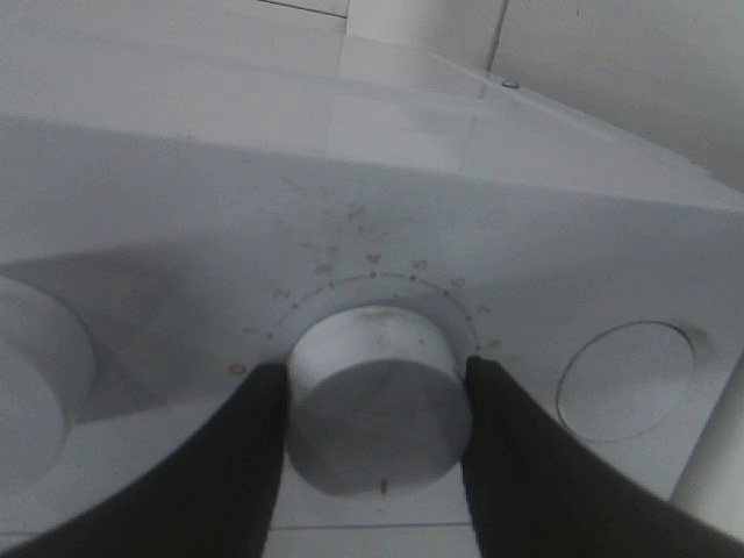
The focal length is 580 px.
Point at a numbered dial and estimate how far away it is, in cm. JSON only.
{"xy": [374, 423], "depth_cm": 10.7}
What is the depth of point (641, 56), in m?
0.22
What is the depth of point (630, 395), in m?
0.14
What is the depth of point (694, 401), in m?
0.15
